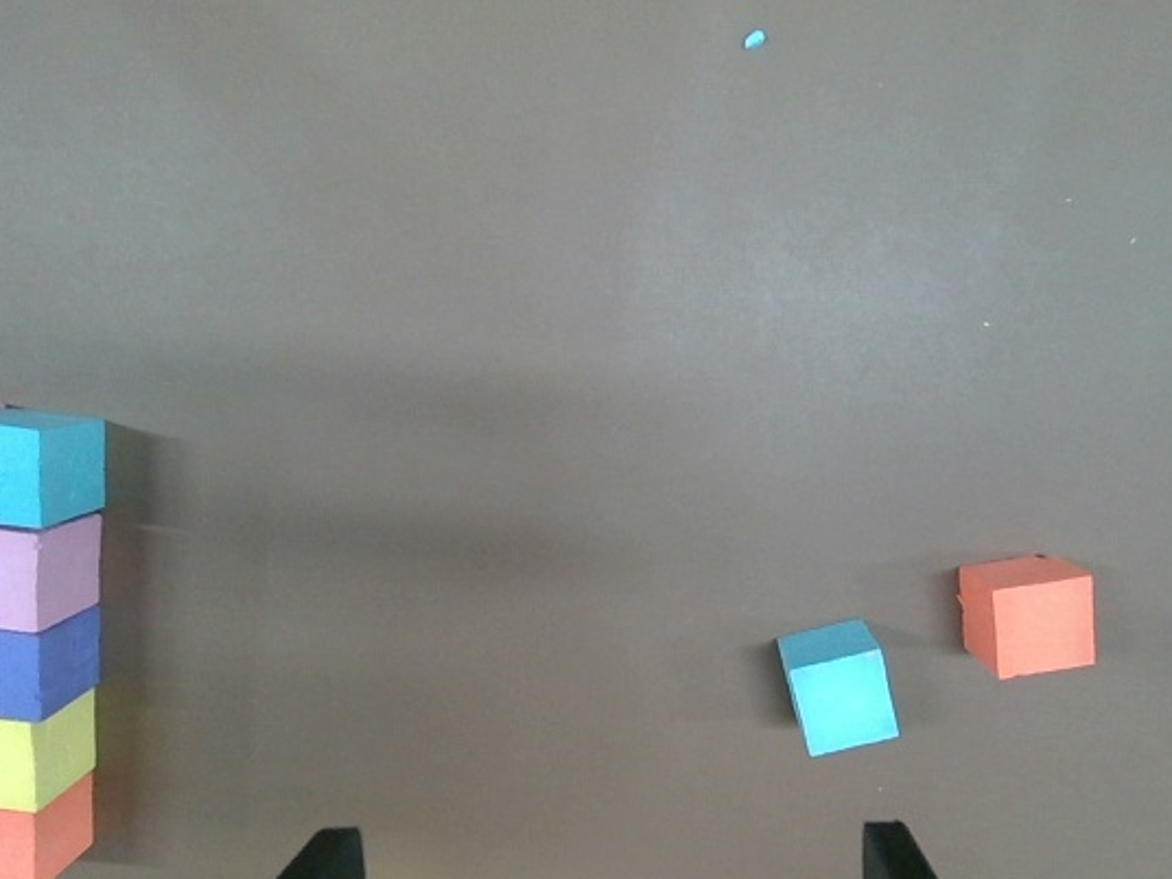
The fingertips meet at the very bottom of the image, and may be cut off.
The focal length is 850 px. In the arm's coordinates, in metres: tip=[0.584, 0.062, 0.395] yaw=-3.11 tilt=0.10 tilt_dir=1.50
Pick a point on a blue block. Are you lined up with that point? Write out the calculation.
Blue block: pixel (834, 665)
Spot straight below the gripper: (654, 489)
Error right in the picture ≈ 0.110 m
Error up in the picture ≈ -0.102 m
Picture right, in the arm's axes = (cos(yaw), sin(yaw)) = (cos(-3.11), sin(-3.11)) = (-1.000, -0.032)
Picture up, in the arm's axes = (-sin(yaw), cos(yaw)) = (0.032, -1.000)
Move = error right * picture right + error up * picture up = 0.110 * (-1.000, -0.032) + (-0.102) * (0.032, -1.000) = (-0.113, 0.098) m
Goal = tip + move = (0.584, 0.062) + (-0.113, 0.098) = (0.471, 0.160) m
Length of the move = sqrt((-0.113)^2 + 0.098^2) = 0.150 m
Lined up (within 0.02 m)? 0.150 >= 0.02, so no
